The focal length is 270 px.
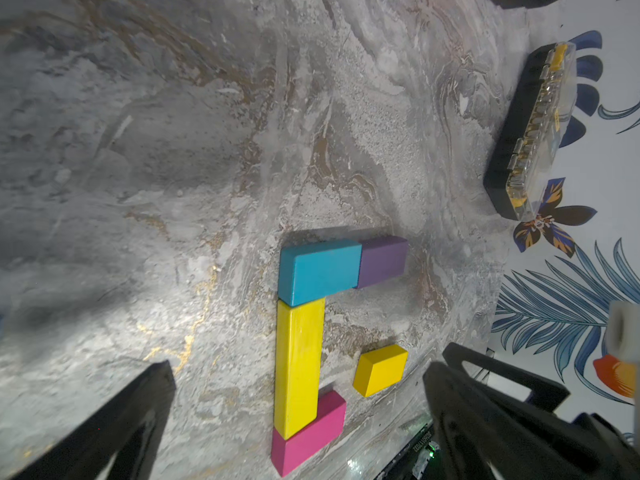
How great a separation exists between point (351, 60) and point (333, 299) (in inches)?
5.95

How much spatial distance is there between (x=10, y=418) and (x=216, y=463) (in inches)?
4.32

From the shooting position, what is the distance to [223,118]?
0.392 ft

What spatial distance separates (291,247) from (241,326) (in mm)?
52

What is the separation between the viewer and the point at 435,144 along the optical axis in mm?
256

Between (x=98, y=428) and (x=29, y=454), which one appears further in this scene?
(x=29, y=454)

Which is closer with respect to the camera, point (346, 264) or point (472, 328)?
point (346, 264)

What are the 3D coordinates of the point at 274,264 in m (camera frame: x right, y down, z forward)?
(-0.028, 0.013, 0.160)

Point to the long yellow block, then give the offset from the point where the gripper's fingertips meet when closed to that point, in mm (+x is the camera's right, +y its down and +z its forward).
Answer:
(298, 365), offset (-7, 28, 75)

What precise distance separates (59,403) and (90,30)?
13.2 cm

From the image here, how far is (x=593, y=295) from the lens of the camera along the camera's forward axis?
49.4cm

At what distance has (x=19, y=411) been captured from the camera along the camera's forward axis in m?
0.094

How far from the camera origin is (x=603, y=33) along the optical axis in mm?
465

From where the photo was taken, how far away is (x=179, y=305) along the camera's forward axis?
0.126 meters

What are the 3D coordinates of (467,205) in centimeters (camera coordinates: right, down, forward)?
(17.6, -4.0, 33.9)

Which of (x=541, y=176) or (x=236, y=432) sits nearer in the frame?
(x=236, y=432)

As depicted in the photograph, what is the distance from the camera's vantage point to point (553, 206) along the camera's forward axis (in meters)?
0.524

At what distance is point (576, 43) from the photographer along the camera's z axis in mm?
485
